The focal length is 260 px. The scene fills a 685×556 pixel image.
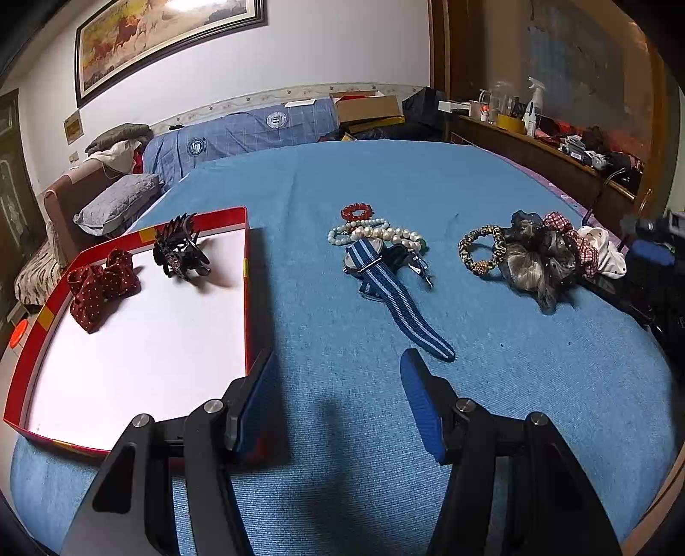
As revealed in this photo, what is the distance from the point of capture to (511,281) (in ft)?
0.66

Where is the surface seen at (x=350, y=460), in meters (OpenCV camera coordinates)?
(0.006, 0.092, 0.117)

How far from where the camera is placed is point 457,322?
18.5 cm

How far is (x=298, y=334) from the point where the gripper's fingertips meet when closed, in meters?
0.06

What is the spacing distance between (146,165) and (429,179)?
192.9 centimetres

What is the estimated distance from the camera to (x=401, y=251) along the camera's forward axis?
0.22 m

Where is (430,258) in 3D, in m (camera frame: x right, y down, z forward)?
(0.088, -0.027, 0.245)

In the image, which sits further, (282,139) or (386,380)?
(282,139)

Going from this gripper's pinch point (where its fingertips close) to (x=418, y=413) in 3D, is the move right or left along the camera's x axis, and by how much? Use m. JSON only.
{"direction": "right", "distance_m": 0.029}

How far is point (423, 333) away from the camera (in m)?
0.17

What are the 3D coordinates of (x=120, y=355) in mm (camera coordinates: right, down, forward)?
(-179, 56, 153)

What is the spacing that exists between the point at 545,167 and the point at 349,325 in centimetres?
80.9

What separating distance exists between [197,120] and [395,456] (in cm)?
217.9

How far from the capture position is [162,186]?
4.677 ft

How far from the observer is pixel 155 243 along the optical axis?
21.1 centimetres

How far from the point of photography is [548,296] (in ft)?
0.58

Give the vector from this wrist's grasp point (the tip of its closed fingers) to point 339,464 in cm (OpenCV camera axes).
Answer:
(0.0, 5.9, -1.5)

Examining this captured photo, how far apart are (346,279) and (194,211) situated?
0.29 metres

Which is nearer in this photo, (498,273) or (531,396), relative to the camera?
(531,396)

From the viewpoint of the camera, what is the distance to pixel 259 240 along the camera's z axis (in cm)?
27.9

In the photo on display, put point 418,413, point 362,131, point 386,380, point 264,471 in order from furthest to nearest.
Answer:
point 362,131, point 386,380, point 264,471, point 418,413

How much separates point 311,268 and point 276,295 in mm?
44

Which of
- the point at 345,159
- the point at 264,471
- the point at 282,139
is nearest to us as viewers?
the point at 264,471

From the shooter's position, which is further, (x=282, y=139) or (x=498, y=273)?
(x=282, y=139)

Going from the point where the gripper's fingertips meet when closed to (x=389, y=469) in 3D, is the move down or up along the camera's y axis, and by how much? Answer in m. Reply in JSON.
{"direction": "down", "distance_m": 0.061}

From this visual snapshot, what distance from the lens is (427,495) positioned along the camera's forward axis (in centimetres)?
9.7

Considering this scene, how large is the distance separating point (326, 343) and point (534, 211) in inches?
16.06
